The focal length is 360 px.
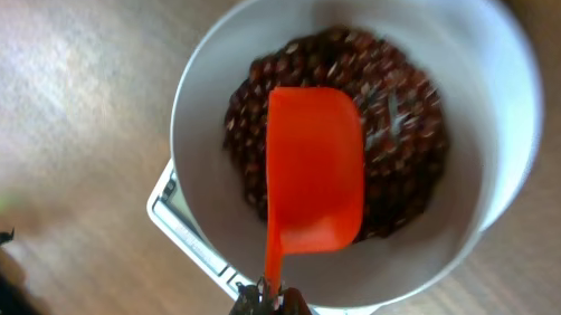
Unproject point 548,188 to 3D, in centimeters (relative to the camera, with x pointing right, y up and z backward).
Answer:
(13.4, -1.5, -18.0)

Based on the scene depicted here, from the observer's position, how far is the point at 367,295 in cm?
13.7

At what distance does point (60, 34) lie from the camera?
266 mm

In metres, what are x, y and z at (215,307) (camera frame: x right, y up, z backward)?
(-0.050, -0.116, -0.274)

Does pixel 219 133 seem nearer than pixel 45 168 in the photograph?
Yes

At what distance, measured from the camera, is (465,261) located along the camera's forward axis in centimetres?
20.2

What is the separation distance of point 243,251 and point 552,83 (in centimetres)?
16.3

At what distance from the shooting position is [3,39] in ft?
0.942

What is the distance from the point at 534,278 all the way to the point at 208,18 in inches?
9.30

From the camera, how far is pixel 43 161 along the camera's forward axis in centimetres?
30.4

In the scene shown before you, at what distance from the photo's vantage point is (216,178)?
166 mm

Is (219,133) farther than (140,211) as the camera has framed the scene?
No

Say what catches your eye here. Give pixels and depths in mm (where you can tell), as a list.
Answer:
- orange scoop (313, 173)
- white bowl (202, 105): 156 mm

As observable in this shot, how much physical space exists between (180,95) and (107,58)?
0.149 metres

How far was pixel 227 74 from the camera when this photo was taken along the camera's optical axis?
159 millimetres

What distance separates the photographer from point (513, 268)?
0.636ft

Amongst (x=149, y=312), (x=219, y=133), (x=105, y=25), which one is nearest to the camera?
(x=219, y=133)

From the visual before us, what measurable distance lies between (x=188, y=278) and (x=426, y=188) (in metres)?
0.198
